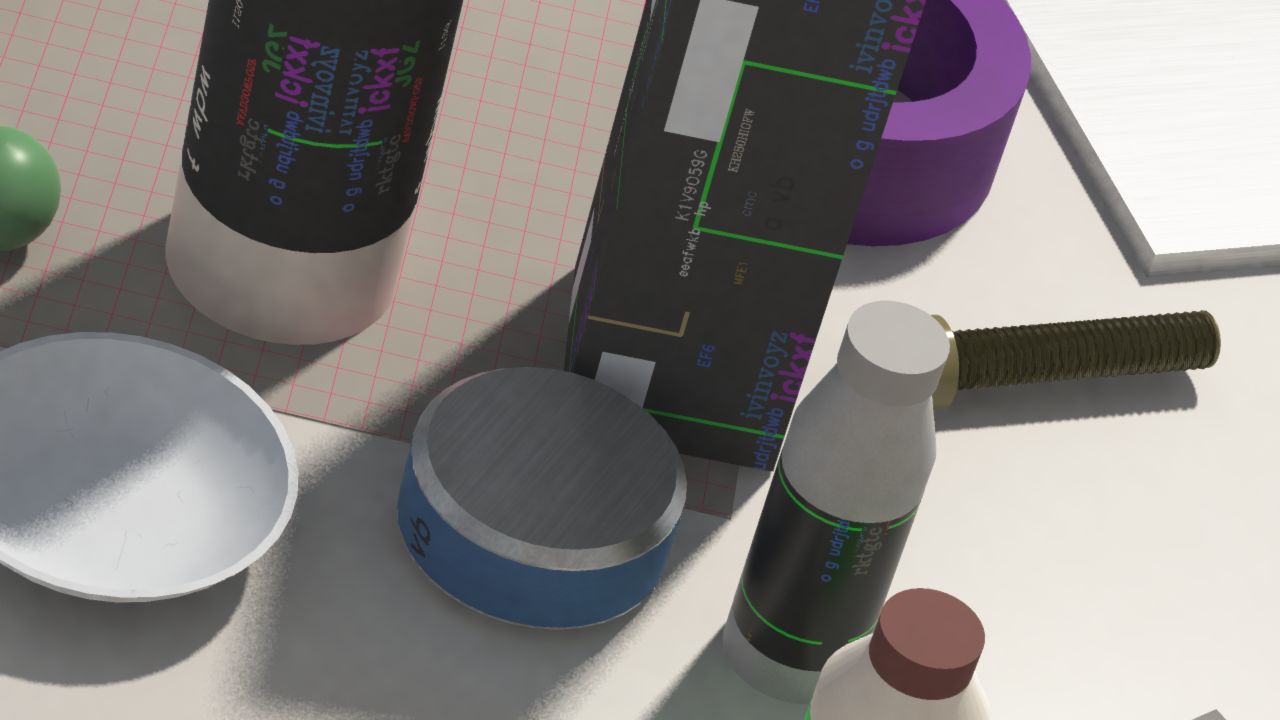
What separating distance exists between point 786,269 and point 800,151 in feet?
0.154

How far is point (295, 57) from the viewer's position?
4.199 feet

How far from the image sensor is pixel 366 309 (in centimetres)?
136.4

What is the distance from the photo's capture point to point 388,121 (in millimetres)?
1303

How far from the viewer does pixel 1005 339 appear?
4.580ft

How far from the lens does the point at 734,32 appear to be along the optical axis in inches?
48.92

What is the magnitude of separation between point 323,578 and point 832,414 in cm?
17.1

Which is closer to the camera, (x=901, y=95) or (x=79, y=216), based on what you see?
(x=79, y=216)

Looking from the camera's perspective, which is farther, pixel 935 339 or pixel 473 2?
pixel 473 2

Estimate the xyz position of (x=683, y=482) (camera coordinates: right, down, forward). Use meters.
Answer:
(0.013, 0.037, 1.304)

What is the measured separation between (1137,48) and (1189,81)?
0.91 inches

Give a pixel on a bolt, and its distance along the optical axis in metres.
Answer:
(1076, 351), 1.402 metres

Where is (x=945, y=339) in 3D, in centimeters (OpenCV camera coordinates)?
(8.7, -0.6, 122.2)

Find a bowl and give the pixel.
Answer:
(135, 468)

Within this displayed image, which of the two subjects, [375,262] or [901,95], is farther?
[901,95]

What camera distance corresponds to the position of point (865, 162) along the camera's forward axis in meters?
1.273

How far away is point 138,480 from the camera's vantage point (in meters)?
1.298

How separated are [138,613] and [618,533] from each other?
14.4cm

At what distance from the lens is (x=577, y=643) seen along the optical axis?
1292 mm
